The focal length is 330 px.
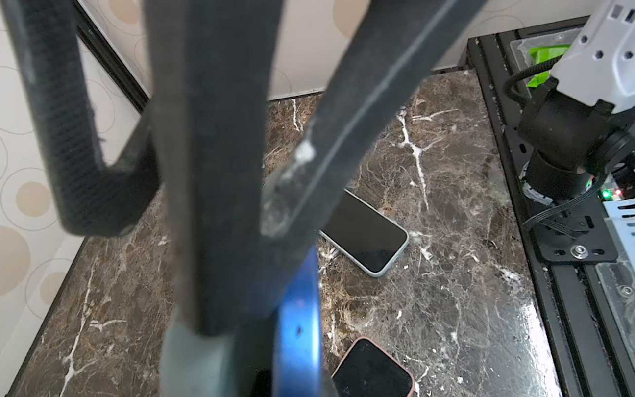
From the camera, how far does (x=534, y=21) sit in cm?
60.0

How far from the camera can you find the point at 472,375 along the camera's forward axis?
35.2 cm

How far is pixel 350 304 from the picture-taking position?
418 mm

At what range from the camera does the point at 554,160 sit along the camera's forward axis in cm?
35.8

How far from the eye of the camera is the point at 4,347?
0.489 m

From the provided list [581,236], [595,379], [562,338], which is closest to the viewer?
[595,379]

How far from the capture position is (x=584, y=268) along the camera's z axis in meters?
0.383

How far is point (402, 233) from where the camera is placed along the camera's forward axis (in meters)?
0.443

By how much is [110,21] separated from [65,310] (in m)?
0.528

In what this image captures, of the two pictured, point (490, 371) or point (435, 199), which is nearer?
point (490, 371)

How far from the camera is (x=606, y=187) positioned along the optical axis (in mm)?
425

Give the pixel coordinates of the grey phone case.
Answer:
(192,389)

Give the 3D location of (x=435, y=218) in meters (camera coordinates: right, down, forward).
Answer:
(0.155, 0.025, 0.454)

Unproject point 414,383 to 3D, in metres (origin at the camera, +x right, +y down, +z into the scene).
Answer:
(0.100, 0.181, 0.355)

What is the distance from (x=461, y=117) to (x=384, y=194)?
0.175 m

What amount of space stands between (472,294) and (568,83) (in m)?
0.220

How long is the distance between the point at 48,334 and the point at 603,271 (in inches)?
29.89
